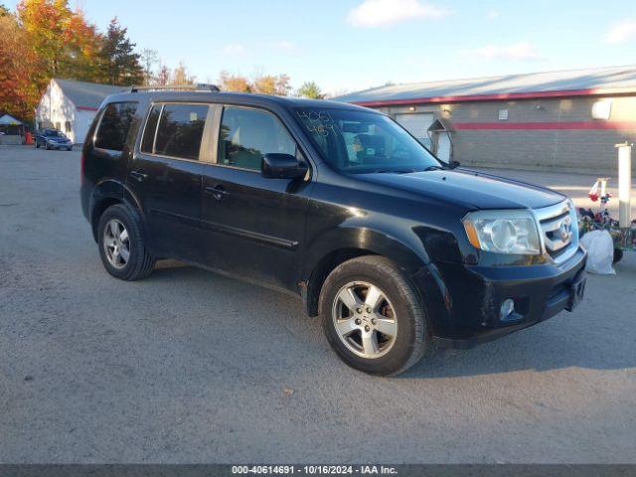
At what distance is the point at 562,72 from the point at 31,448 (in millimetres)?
35763

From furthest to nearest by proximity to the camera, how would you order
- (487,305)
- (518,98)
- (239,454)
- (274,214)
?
(518,98)
(274,214)
(487,305)
(239,454)

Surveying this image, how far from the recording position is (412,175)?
159 inches

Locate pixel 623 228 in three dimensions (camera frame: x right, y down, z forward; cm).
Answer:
(367, -13, 644)

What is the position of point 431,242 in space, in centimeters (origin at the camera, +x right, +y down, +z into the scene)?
(71, 3, 335)

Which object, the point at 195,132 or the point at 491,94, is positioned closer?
the point at 195,132

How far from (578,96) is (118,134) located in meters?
25.3

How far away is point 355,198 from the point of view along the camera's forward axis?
12.1 feet

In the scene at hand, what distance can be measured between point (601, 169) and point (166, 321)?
2538 cm

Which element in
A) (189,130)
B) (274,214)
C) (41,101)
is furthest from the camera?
(41,101)

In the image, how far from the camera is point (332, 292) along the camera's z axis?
3.80m

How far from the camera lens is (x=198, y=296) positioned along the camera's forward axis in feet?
17.2

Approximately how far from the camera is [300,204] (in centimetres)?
396

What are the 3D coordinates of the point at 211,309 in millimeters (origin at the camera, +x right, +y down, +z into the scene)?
(-973, 647, 4887)

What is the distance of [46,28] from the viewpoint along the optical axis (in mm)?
57438

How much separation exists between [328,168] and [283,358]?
1427 mm

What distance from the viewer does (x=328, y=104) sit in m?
4.71

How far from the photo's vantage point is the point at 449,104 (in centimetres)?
3073

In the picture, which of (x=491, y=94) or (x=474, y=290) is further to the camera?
(x=491, y=94)

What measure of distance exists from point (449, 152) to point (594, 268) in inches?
979

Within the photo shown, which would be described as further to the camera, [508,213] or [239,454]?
[508,213]

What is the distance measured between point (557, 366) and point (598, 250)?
126 inches

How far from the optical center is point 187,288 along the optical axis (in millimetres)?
5461
